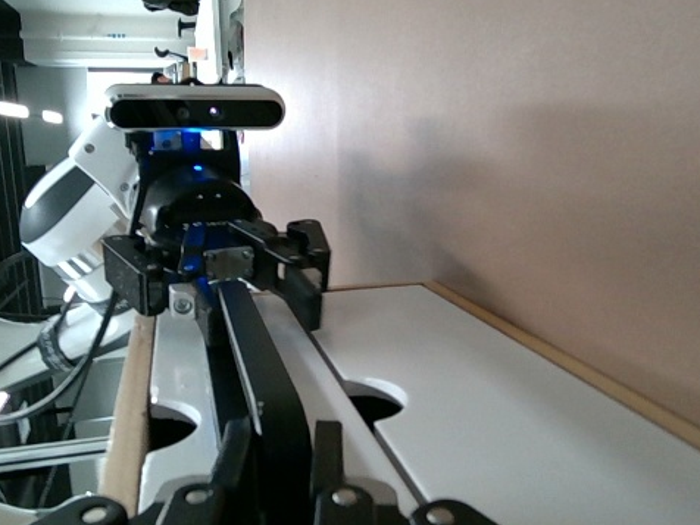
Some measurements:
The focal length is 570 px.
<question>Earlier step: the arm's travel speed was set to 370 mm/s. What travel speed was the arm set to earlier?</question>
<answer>370 mm/s</answer>
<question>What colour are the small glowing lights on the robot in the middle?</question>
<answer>Blue</answer>
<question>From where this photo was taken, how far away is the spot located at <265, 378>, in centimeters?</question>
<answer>about 16.8 cm</answer>
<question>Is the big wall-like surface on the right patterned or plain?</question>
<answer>Plain, with soft shadows</answer>
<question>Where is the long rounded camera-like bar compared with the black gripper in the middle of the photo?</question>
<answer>The camera-like bar is above the black gripper.</answer>
